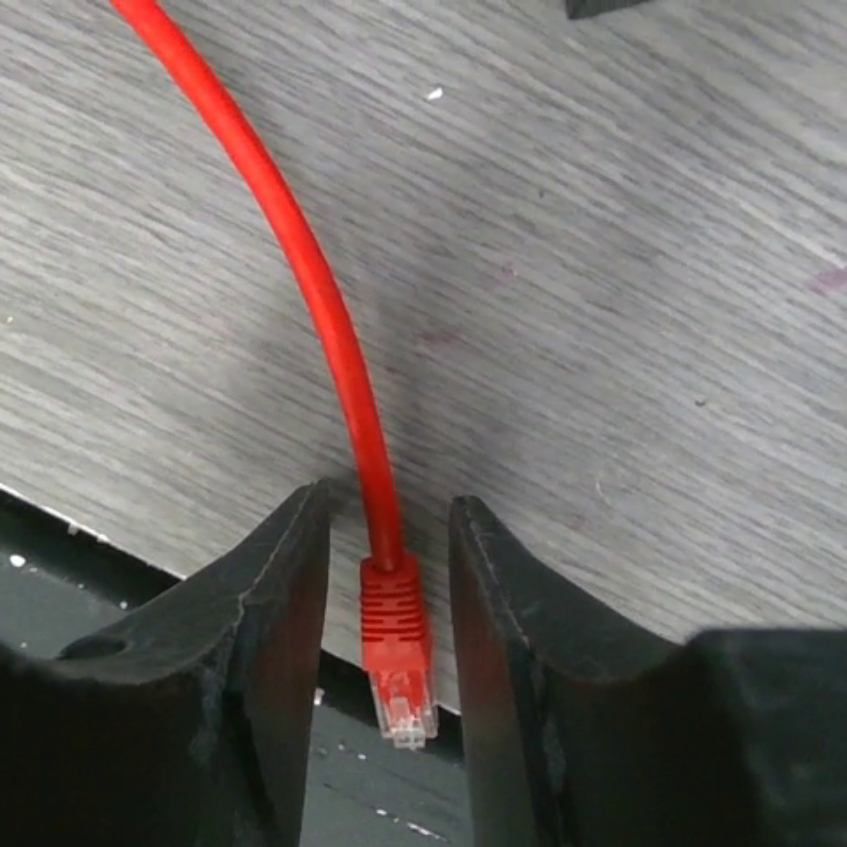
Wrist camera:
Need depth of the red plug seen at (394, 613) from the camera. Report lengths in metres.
0.15 m

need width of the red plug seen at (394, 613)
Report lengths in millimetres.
14 mm

